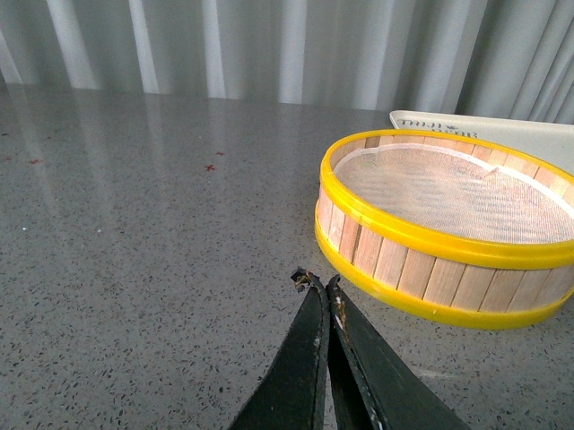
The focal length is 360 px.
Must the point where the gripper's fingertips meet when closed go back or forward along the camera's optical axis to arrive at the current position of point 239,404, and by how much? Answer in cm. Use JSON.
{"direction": "forward", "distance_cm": 8.3}

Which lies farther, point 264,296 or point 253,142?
point 253,142

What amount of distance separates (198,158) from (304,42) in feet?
1.12

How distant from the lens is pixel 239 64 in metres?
0.69

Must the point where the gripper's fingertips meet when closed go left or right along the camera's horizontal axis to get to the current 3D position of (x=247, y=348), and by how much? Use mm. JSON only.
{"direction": "left", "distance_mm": 33}

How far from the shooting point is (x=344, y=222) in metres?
0.26

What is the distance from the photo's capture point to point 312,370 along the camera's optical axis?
6.7cm

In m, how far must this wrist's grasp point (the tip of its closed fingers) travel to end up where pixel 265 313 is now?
0.15

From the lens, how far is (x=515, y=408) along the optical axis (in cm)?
19.2

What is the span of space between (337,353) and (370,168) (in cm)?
31.7

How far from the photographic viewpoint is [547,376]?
21.0 centimetres

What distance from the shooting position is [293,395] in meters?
0.06

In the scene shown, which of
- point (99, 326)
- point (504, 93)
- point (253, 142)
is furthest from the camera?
point (504, 93)

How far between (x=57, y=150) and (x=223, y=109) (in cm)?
30.7

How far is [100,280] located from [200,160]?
0.23 metres

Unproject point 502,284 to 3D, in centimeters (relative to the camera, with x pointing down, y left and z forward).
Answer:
(4.0, -13.4, 22.1)

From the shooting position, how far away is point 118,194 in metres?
0.37

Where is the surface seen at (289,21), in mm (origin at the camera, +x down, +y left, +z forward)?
(-357, -5, 639)

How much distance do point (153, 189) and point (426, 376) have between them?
31.1cm

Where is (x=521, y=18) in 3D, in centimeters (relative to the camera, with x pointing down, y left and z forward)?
(-34.4, -39.9, 60.3)

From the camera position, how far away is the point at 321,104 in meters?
0.73

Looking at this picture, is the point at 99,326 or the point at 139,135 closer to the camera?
the point at 99,326

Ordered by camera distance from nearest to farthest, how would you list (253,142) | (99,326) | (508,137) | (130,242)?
1. (99,326)
2. (130,242)
3. (253,142)
4. (508,137)

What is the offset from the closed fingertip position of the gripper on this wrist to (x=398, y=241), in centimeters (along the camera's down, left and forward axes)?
(-0.8, -6.2, 12.6)

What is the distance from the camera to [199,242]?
0.31m

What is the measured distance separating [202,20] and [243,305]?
60.3cm
